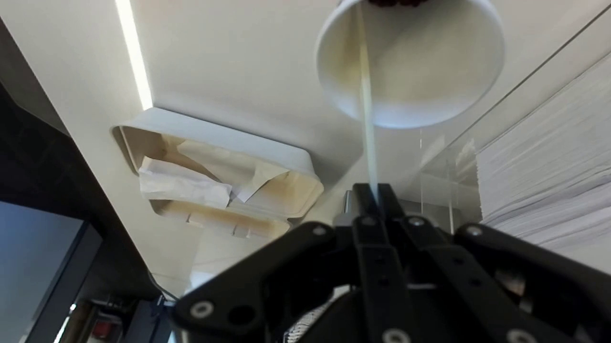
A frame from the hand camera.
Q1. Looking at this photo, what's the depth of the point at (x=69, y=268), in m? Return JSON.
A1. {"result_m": 2.918}

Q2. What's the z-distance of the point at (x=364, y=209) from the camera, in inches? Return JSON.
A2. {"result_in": 5.5}

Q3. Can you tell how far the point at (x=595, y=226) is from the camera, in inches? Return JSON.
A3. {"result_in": 8.4}

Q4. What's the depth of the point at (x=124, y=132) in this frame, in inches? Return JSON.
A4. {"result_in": 15.2}

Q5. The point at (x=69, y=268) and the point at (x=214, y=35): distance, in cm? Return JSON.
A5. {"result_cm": 335.8}

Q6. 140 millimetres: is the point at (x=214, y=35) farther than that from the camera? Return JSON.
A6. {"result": true}

